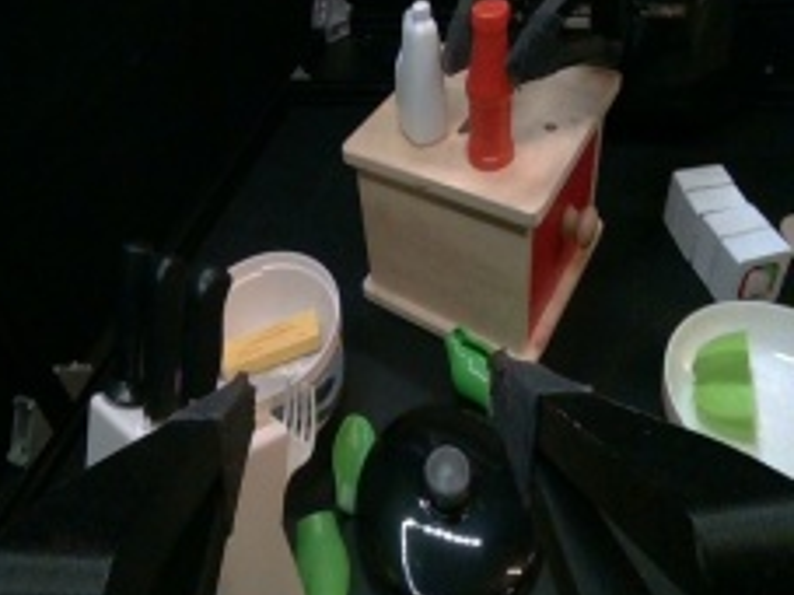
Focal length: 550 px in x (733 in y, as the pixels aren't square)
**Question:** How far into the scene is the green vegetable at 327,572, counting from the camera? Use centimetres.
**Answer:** 32.2cm

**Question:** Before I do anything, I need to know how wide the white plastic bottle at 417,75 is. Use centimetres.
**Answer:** 2.9cm

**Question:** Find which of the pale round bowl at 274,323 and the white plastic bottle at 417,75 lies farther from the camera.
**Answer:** the pale round bowl

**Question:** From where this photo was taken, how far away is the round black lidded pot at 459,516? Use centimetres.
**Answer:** 31.3cm

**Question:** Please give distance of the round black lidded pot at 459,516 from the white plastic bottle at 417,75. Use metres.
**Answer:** 0.202m

